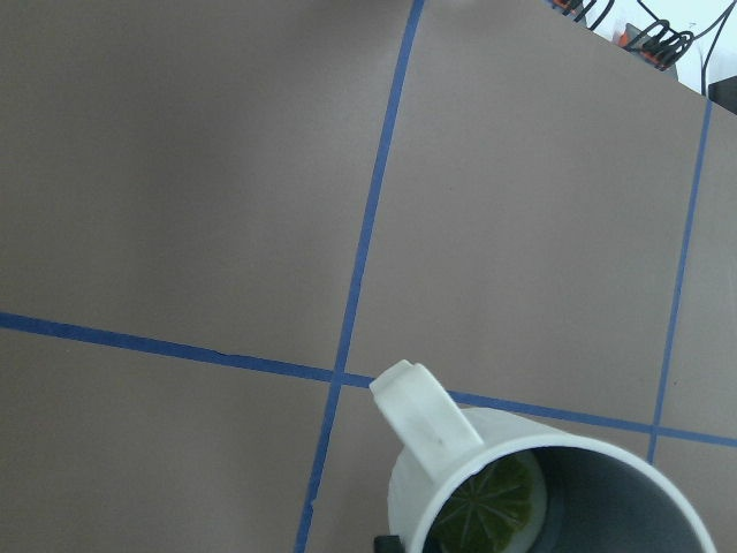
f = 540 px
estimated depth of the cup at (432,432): 175 mm
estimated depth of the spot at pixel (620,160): 581 mm
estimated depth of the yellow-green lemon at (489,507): 225 mm
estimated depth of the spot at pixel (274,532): 423 mm
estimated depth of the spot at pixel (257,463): 417 mm
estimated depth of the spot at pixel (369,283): 457 mm
